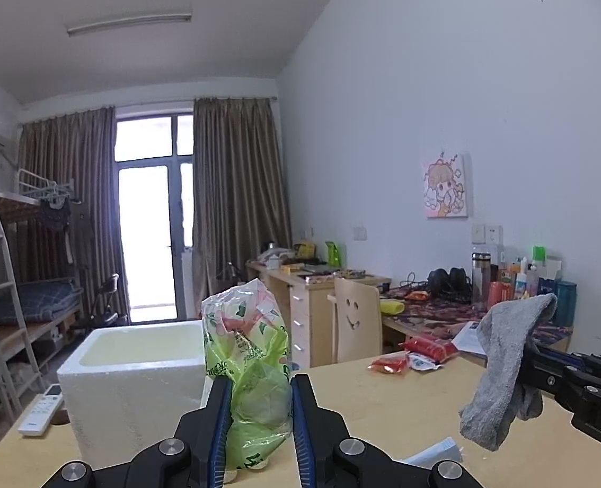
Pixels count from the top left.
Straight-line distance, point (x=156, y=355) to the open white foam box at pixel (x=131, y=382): 15 cm.
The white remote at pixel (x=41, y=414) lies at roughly 35 cm from the camera.
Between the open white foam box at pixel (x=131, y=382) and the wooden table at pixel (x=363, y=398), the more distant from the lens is the wooden table.
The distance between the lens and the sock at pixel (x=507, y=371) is 13 cm.
